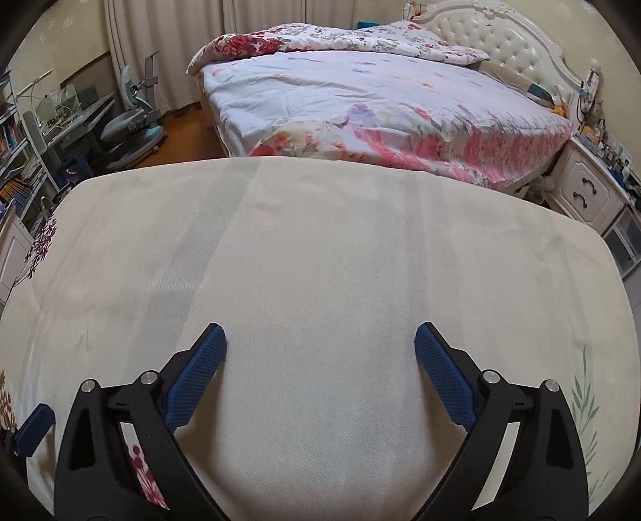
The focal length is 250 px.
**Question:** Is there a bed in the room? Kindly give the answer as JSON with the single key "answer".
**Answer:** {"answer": "yes"}

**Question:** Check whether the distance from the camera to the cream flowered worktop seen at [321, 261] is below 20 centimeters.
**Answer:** Yes.

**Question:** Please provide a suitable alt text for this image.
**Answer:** A robotic gripper with blue pads is held over a pale covered surface in a bedroom.

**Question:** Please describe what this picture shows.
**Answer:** The picture shows a bedroom viewed over a cream cloth-covered surface, with two dark gripper fingers bearing blue pads in the foreground and a bed with floral bedding behind.

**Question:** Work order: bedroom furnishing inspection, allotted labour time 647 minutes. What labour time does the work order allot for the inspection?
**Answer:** The work order allots 647 minutes of labour time.

